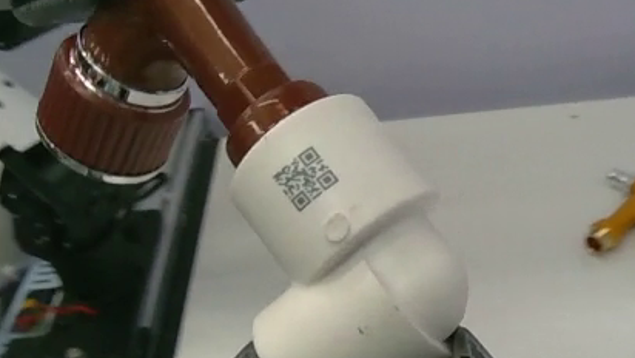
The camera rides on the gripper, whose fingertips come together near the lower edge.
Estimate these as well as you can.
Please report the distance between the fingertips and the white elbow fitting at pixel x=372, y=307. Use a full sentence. Distance from the claw tips to the white elbow fitting at pixel x=372, y=307 is estimated at 2.6cm.
